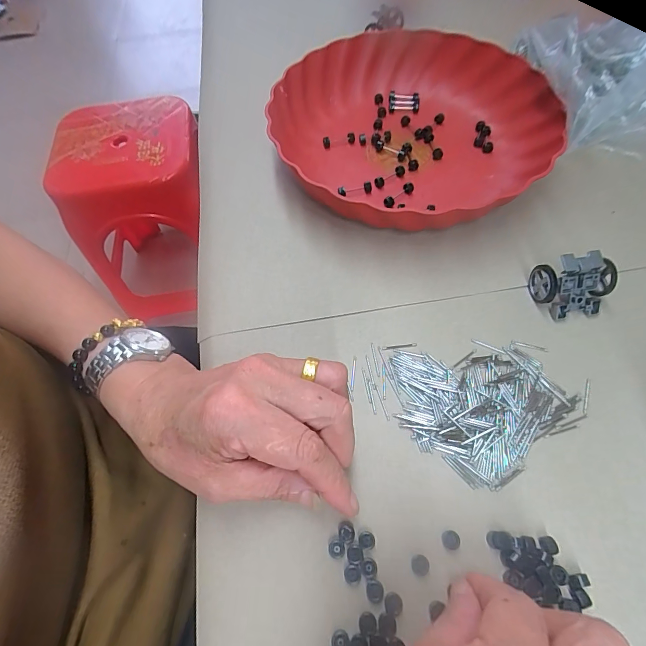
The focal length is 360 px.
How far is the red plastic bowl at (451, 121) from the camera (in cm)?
33.9
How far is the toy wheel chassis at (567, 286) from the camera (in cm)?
26.0
